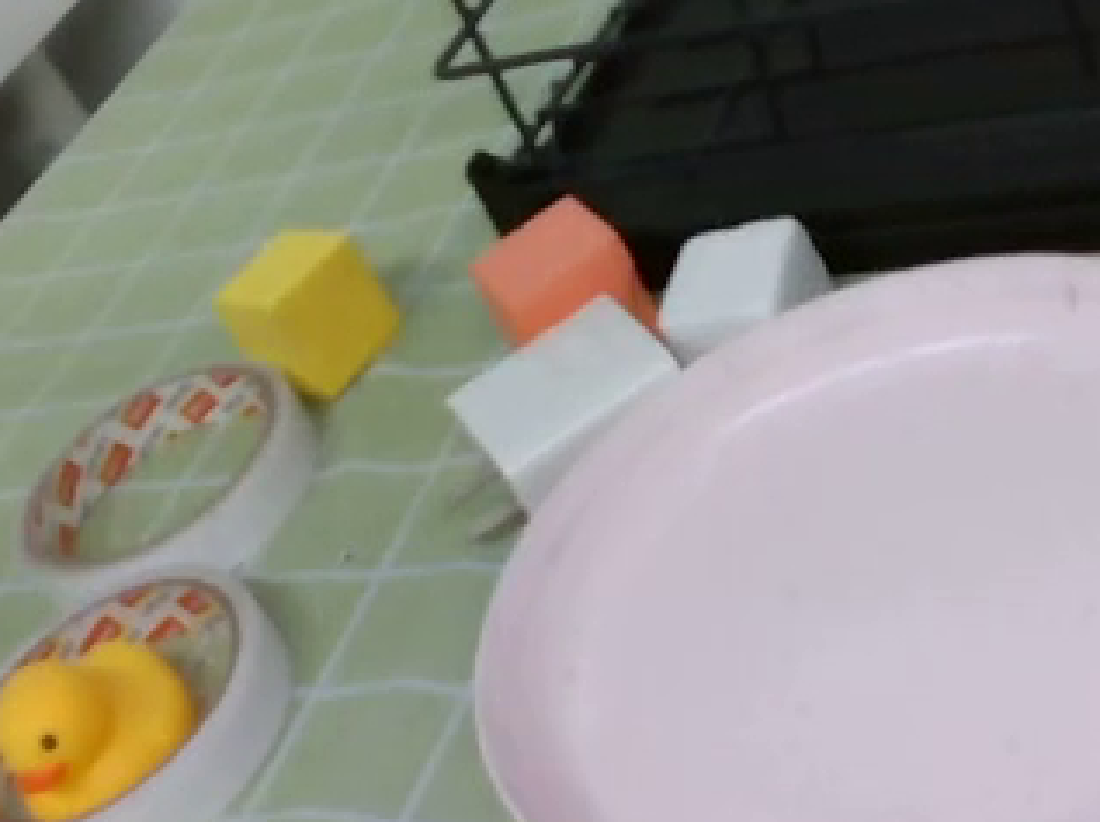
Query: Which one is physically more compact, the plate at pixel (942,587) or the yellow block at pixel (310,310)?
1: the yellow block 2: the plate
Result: 1: the yellow block
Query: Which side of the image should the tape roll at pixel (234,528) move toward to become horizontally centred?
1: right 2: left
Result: 1: right
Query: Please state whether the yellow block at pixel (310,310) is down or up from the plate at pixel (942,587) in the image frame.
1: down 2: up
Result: 2: up
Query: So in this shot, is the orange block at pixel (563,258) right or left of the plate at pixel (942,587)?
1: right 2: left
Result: 2: left
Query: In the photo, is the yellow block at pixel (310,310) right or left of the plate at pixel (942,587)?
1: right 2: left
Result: 2: left
